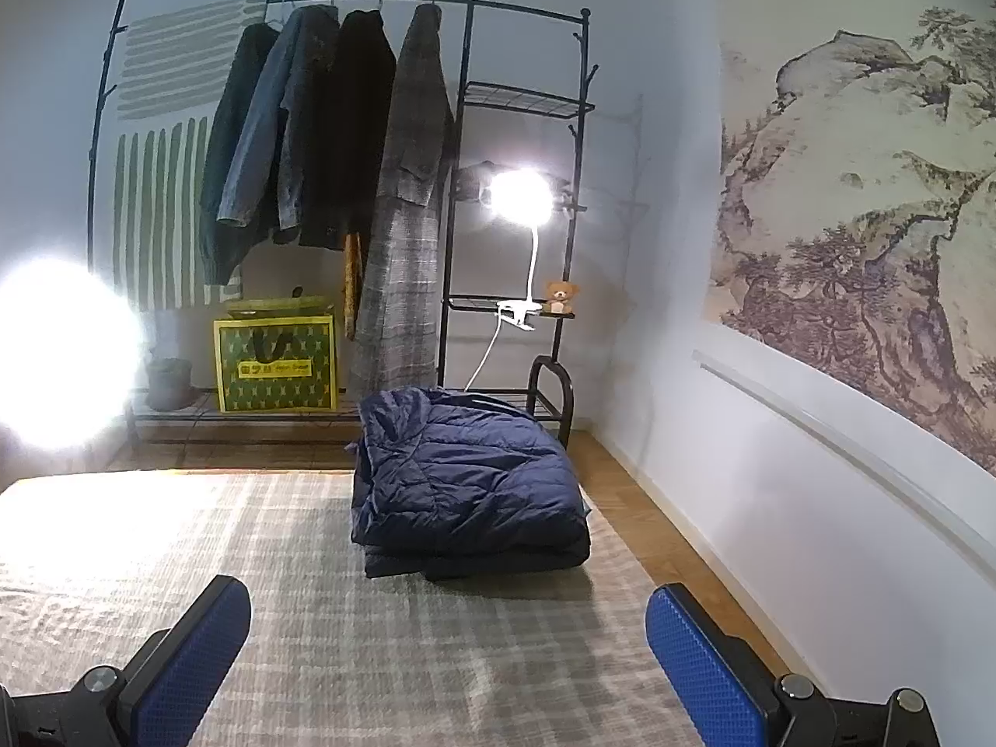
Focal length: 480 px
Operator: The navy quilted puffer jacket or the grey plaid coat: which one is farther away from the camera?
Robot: the grey plaid coat
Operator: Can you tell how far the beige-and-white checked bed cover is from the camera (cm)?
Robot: 54.1 cm
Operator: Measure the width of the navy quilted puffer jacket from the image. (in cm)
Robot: 29.1 cm
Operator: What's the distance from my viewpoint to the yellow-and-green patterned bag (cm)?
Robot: 122.4 cm
